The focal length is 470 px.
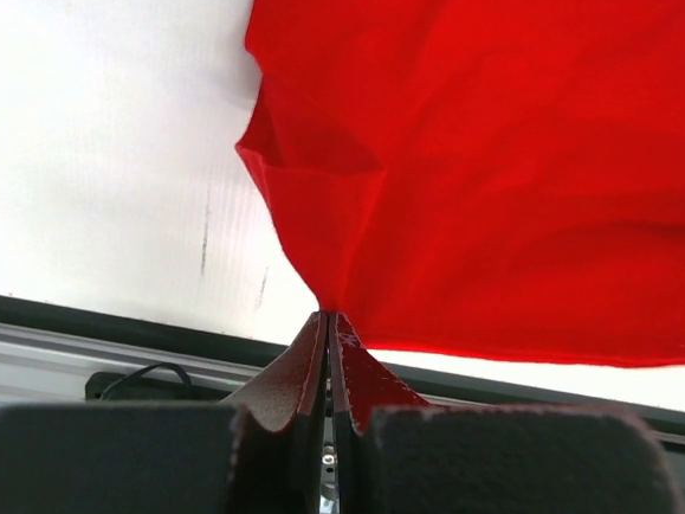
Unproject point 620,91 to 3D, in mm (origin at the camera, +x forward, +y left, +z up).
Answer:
(265, -157, 93)

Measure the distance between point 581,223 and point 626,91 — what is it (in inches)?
3.08

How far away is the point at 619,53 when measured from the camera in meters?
0.256

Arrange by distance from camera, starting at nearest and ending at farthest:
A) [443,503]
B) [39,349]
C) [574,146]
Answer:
[443,503], [574,146], [39,349]

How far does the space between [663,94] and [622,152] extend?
0.116ft

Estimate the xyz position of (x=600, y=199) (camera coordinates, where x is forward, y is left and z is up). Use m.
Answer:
(0.289, -0.160, 0.035)

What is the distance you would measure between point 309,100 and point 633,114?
187 millimetres

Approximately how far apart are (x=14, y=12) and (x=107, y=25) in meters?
0.047

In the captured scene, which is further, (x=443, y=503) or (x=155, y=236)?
(x=155, y=236)

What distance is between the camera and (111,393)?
13.01 inches

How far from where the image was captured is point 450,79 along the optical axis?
0.844ft

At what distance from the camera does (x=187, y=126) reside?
0.263 metres

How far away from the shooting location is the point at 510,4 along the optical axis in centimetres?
24.2

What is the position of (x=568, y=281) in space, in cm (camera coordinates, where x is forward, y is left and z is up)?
(30.1, -14.6, -1.6)

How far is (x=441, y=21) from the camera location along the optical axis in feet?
0.798

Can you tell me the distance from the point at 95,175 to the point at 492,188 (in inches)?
9.40

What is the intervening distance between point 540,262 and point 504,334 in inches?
2.07

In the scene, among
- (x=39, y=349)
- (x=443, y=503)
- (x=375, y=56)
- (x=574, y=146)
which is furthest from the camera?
(x=39, y=349)

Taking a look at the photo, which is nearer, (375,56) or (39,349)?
(375,56)

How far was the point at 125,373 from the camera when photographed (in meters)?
0.333

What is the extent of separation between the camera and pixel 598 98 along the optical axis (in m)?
0.267

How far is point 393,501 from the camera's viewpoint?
0.029 m

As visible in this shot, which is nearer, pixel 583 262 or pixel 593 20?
pixel 593 20
